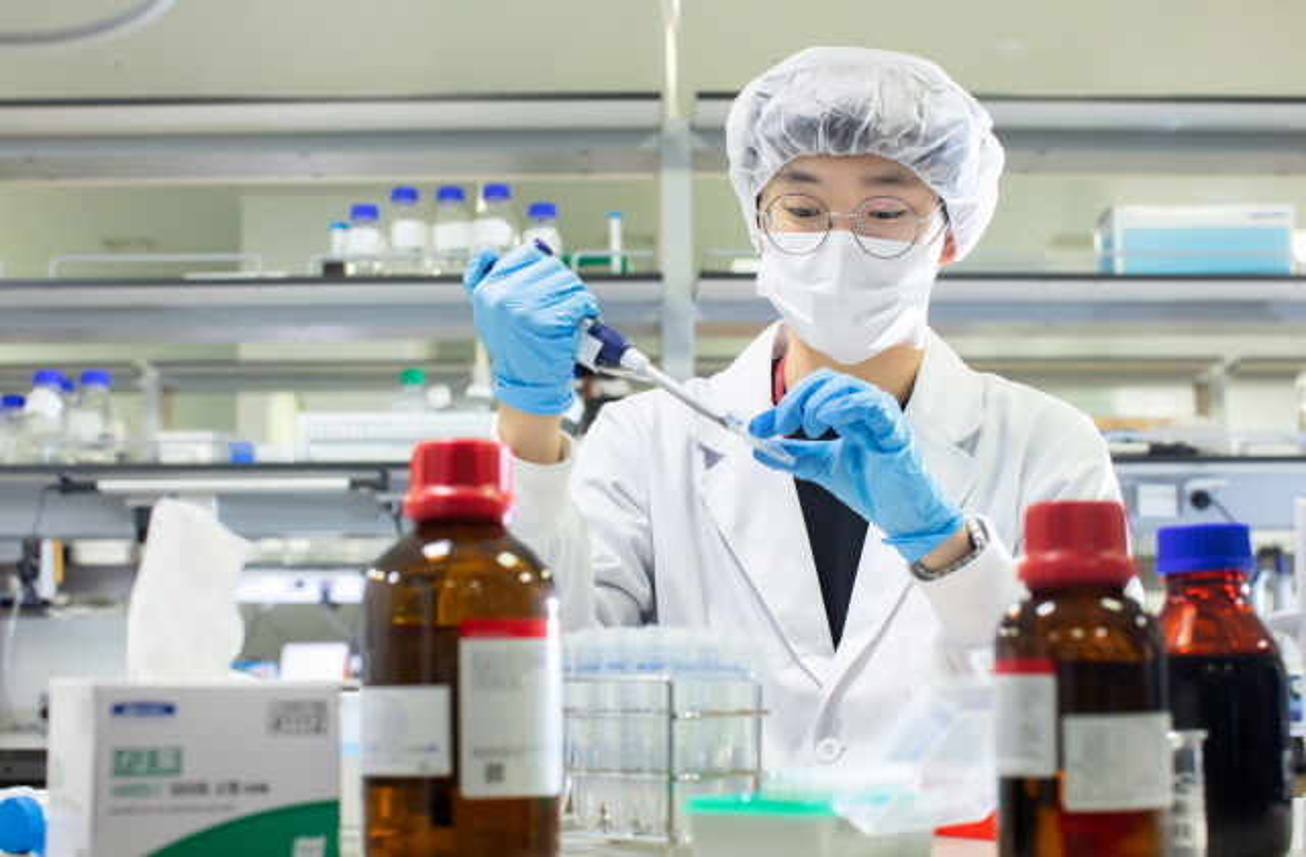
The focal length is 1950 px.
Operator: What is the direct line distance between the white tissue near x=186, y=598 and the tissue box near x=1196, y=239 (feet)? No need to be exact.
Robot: 6 feet or so.
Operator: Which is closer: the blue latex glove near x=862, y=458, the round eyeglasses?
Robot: That's the blue latex glove.
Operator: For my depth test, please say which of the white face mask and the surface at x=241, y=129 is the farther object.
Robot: That's the surface at x=241, y=129.
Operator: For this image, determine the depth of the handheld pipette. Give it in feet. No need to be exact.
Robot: Maybe 4 feet.
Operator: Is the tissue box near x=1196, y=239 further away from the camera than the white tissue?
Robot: Yes.
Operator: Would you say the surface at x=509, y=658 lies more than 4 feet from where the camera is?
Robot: No.
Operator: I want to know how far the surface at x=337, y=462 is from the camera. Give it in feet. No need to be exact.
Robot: The surface at x=337, y=462 sits about 8 feet away.
